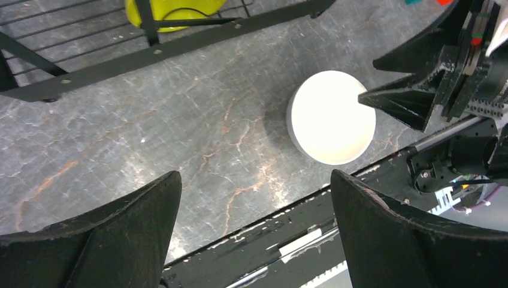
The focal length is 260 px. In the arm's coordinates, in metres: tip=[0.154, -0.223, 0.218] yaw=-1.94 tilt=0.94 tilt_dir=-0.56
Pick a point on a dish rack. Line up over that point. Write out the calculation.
Dish rack: pixel (73, 44)
Where the gripper would land: (217, 163)
Offset right in the image ≈ -0.173 m
Offset up in the image ≈ 0.145 m
Image right, in the arm's axes = (cos(yaw), sin(yaw)) = (cos(-1.94), sin(-1.94)) = (-0.361, -0.933)
Image up, in the arm's axes = (-sin(yaw), cos(yaw)) = (0.933, -0.361)
Move = offset right × image right + offset up × image up = -0.173 × (-0.361, -0.933) + 0.145 × (0.933, -0.361) = (0.198, 0.109) m
New position = tip + move = (0.154, -0.223) + (0.198, 0.109) = (0.352, -0.114) m
Distance to move = √(0.198² + 0.109²) = 0.226 m
Lined up before moving (within 0.02 m)? 0.226 ≥ 0.02, so no
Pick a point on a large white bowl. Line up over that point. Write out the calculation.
Large white bowl: pixel (330, 121)
Where the gripper would land: (217, 163)
Offset right in the image ≈ 0.153 m
Offset up in the image ≈ 0.057 m
Image right, in the arm's axes = (cos(yaw), sin(yaw)) = (cos(-1.94), sin(-1.94)) = (-0.361, -0.933)
Image up, in the arm's axes = (-sin(yaw), cos(yaw)) = (0.933, -0.361)
Move = offset right × image right + offset up × image up = 0.153 × (-0.361, -0.933) + 0.057 × (0.933, -0.361) = (-0.002, -0.163) m
New position = tip + move = (0.154, -0.223) + (-0.002, -0.163) = (0.152, -0.386) m
Distance to move = √((-0.002)² + (-0.163)²) = 0.163 m
Lined up before moving (within 0.02 m)? 0.163 ≥ 0.02, so no
